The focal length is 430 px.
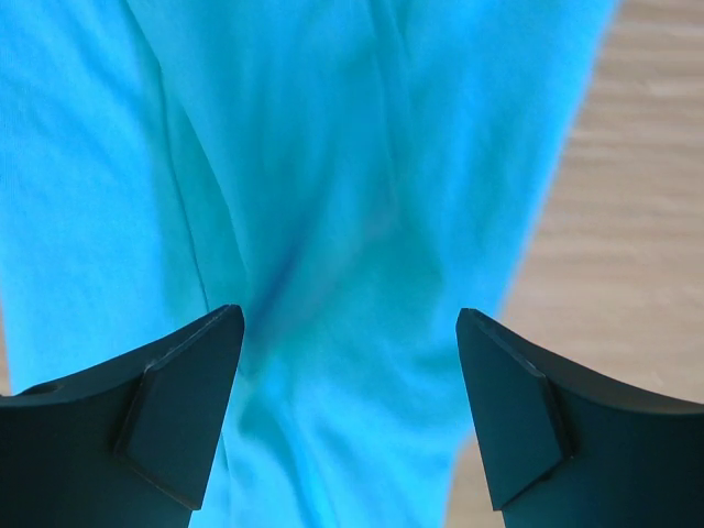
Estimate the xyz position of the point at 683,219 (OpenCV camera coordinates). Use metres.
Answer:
(0.134, -0.018, 0.173)

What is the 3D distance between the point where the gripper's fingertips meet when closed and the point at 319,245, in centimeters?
2.9

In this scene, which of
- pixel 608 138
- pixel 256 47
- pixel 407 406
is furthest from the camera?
pixel 407 406

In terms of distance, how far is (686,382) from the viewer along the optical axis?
0.659ft

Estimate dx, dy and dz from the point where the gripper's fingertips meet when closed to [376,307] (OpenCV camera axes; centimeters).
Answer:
(1.2, -0.1, 2.1)

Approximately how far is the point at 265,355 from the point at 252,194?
65 millimetres

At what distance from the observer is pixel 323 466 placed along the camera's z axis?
19.1 cm

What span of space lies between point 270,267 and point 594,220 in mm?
130

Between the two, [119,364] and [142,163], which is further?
[142,163]

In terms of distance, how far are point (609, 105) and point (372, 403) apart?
14.7cm

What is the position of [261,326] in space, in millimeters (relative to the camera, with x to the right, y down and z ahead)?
(-36, 25, 170)

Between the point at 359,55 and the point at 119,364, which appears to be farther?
the point at 359,55

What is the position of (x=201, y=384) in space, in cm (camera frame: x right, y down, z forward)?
(-4.0, 3.2, 11.3)

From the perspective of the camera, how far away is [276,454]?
0.614ft

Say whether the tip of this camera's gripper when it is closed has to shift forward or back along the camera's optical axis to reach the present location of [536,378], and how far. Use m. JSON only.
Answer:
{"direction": "back", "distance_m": 0.064}

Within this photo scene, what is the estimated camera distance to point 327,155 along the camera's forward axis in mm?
153

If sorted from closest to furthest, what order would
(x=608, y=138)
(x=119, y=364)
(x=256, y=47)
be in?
(x=119, y=364) → (x=256, y=47) → (x=608, y=138)

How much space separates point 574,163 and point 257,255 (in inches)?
4.93

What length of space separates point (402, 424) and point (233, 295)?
90 millimetres

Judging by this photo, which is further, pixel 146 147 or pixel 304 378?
pixel 304 378

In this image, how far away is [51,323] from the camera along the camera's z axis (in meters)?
0.17

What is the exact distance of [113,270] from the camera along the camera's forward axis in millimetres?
162

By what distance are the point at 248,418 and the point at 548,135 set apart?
0.531ft

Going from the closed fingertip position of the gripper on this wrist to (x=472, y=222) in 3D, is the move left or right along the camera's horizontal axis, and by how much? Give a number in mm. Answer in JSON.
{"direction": "right", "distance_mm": 47}

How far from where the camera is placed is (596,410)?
6.5 centimetres

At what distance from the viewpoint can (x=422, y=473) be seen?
0.656 ft

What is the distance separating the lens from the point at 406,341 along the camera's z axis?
0.17 m
